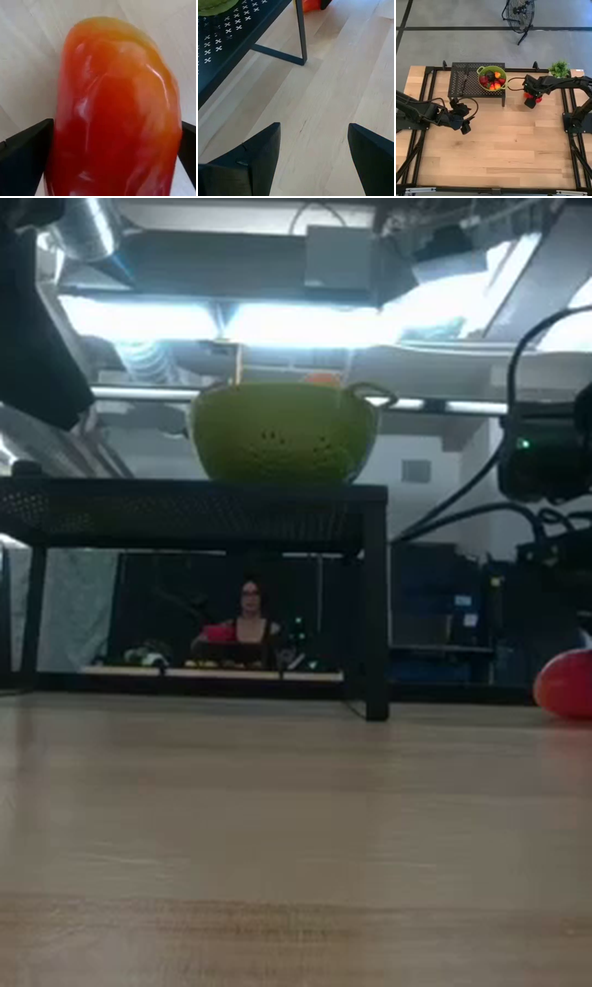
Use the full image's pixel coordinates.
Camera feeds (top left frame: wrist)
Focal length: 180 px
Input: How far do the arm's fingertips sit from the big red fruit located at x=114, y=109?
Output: 4.6 centimetres
